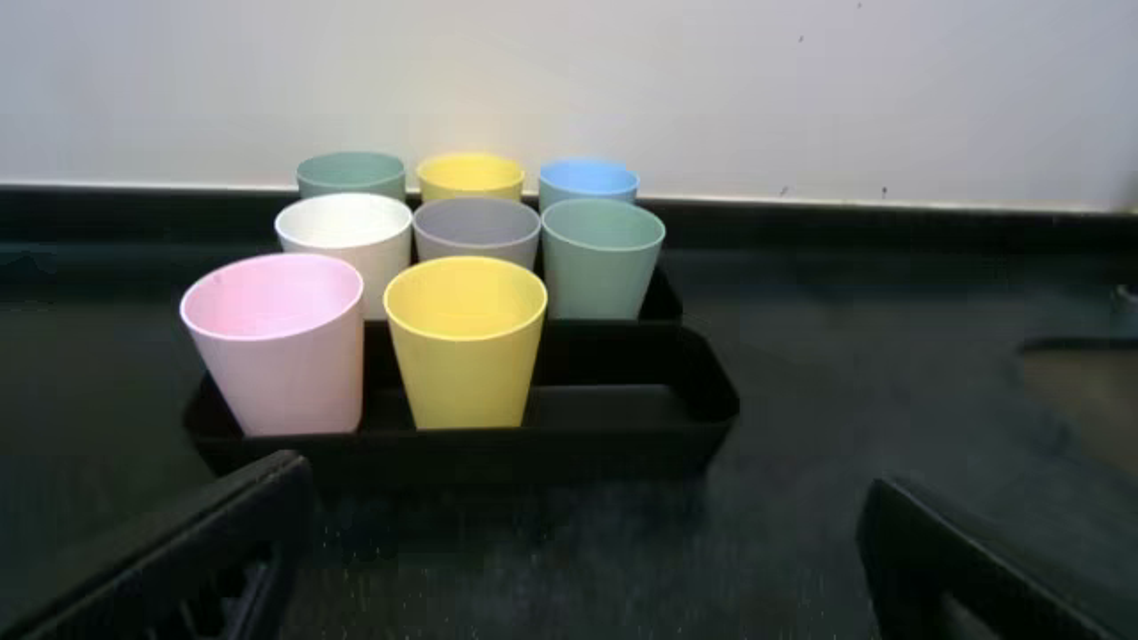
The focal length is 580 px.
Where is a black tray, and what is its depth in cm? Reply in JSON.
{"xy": [633, 400], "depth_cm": 35.0}
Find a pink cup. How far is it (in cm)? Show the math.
Location: (274, 310)
Edges: (272, 255), (272, 434)
Apparent span = 434 - 255 = 179 px
Actual span ≈ 8.8 cm
Depth = focal length * actual span / apparent span = 580 * 8.8 / 179 = 28.5 cm
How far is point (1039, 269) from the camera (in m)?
0.57
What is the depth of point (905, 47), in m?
0.47
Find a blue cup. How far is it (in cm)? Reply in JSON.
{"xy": [587, 175], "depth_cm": 44.3}
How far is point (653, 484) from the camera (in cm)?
29.4
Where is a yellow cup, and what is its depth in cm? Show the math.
Location: (464, 301)
Edges: (465, 256), (465, 427)
Apparent span = 427 - 256 = 171 px
Actual span ≈ 8.6 cm
Depth = focal length * actual span / apparent span = 580 * 8.6 / 171 = 29.2 cm
